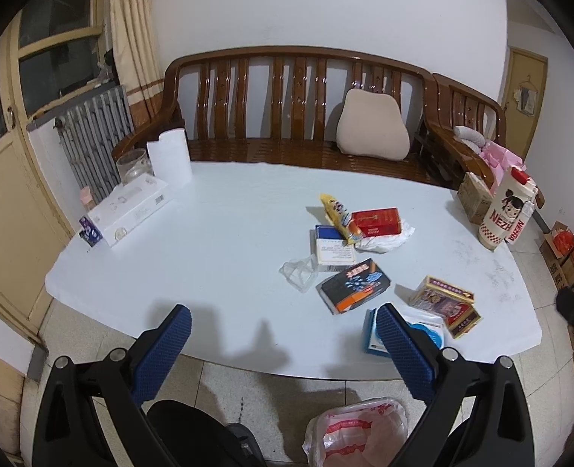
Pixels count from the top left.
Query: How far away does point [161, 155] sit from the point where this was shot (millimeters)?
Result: 441 mm.
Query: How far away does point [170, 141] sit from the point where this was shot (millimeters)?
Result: 436 mm.
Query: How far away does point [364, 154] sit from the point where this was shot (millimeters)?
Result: 1137 mm.
